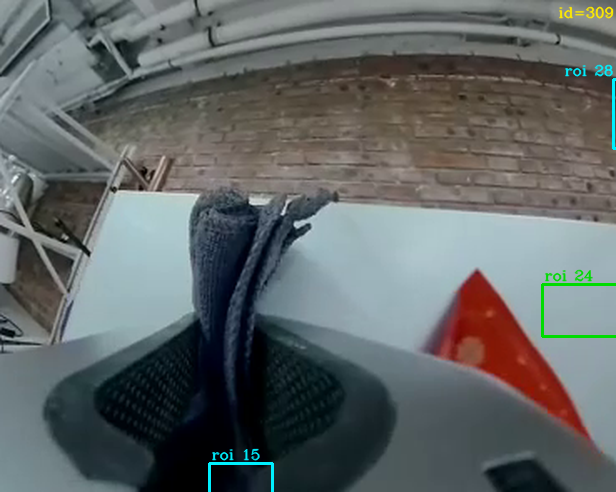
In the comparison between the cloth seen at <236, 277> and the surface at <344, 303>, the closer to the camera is the cloth seen at <236, 277>.
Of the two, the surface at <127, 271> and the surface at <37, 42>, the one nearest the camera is the surface at <127, 271>.
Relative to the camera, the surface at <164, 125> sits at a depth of 1.05 metres.
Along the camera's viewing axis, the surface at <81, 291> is 0.15 metres out.
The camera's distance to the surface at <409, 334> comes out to 0.12 metres.
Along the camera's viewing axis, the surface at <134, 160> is 0.97 metres out.
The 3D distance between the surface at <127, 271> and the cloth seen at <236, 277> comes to 0.12 metres.
